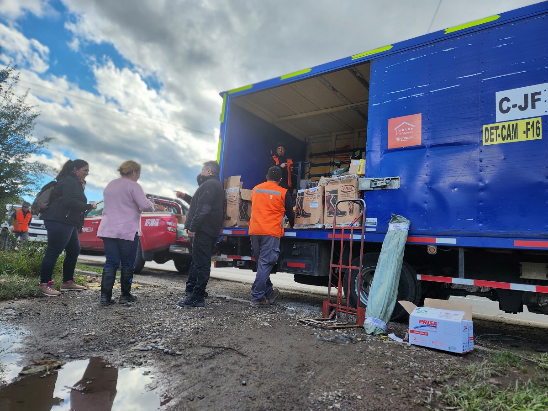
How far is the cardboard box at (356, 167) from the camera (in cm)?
452.3
